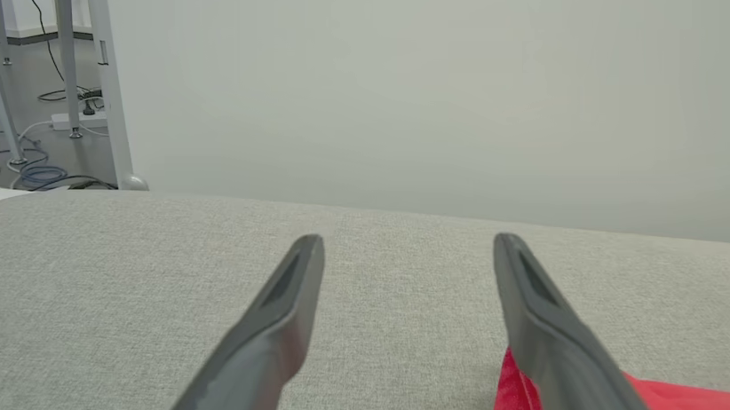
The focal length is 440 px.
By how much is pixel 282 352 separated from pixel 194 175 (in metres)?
0.720

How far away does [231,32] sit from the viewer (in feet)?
2.058

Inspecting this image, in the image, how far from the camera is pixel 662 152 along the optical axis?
656 millimetres

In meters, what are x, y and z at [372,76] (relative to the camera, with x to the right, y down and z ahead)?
(0.012, -0.188, 0.641)

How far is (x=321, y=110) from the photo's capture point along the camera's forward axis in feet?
2.199

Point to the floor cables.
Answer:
[35, 175]

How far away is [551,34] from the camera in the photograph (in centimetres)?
59.2

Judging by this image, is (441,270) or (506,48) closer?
(441,270)

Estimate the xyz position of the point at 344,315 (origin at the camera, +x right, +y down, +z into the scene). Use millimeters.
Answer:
(-15, 79, 310)

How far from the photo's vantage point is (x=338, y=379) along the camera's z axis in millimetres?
261

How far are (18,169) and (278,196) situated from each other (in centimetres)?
98.5

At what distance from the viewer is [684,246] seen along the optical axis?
0.497 m

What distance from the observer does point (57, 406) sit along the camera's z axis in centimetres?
23.3

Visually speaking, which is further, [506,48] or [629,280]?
[506,48]

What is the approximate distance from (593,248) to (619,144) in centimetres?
29.5

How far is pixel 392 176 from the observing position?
2.344ft

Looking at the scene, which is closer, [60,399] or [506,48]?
[60,399]

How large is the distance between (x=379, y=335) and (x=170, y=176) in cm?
57.9
